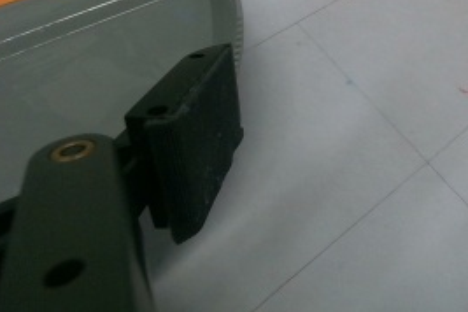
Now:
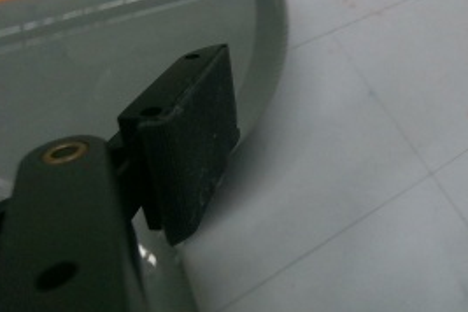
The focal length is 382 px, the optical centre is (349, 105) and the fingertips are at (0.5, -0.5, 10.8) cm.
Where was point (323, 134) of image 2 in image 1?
[301, 133]
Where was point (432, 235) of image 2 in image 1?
[438, 231]
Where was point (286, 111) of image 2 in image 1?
[256, 114]
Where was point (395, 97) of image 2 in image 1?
[376, 83]
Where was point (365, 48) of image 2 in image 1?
[337, 35]
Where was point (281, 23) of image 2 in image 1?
[236, 22]
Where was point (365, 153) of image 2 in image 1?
[351, 148]
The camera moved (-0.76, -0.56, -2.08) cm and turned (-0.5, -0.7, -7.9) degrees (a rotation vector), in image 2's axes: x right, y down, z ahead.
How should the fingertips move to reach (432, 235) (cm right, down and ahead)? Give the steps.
In image 1: (438, 231)
Lens distortion: small
With the camera's turn undone = (438, 231) rotated by (0.5, 0.7, 7.9) degrees = (425, 239)
Shift in x = 425 - 432 = -7 px, too small to triangulate
Depth by eye ≈ 16.6 cm
Right of the camera = (x - centre x) × depth / focal length = (432 - 349) × 16.6 / 382 = 3.6 cm
Down from the camera = (y - centre y) × depth / focal length = (235 - 105) × 16.6 / 382 = 5.6 cm
From the fingertips = (right, down, depth) - fingertips = (3.6, 5.6, 16.6) - (0.5, -0.5, 10.8) = (3.1, 6.1, 5.8) cm
Would the fingertips close on that exact spot? no
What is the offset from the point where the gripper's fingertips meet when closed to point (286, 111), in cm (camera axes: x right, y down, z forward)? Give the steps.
In image 1: (256, 114)
Lens distortion: small
With the camera's turn undone = (256, 114) rotated by (0.5, 0.7, 7.9) degrees = (261, 98)
Shift in x = 261 - 286 = -25 px
Pixels from centre = 261 - 349 = -88 px
Depth = (focal length × move right - pixels from centre × move ahead) / shift = (382 × (-0.76) - (-88) × (-2.08)) / (-25) = (-290.32 - 183.04) / (-25) = -473.36 / (-25) = 18.9 cm
Right of the camera = (x - centre x) × depth / focal length = (286 - 349) × 18.9 / 382 = -3.1 cm
Down from the camera = (y - centre y) × depth / focal length = (111 - 105) × 18.9 / 382 = 0.3 cm
From the fingertips = (right, down, depth) - fingertips = (-3.1, 0.3, 18.9) - (0.5, -0.5, 10.8) = (-3.6, 0.8, 8.1) cm
Would the fingertips close on that exact spot? no
